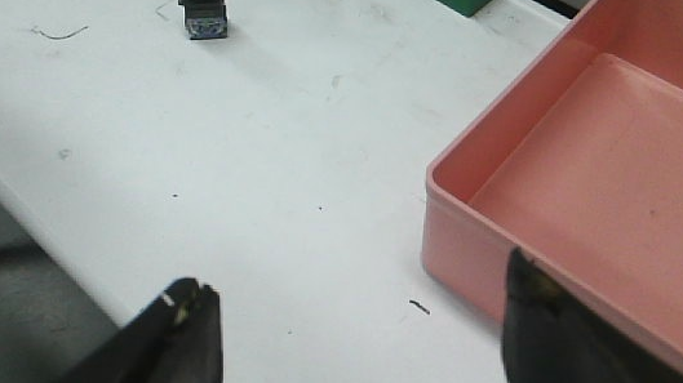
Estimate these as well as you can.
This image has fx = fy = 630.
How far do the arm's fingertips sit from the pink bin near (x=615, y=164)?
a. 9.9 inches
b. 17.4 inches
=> b.
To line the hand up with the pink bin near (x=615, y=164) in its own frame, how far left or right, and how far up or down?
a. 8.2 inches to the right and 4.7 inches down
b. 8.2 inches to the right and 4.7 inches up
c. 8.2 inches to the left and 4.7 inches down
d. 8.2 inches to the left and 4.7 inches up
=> a.
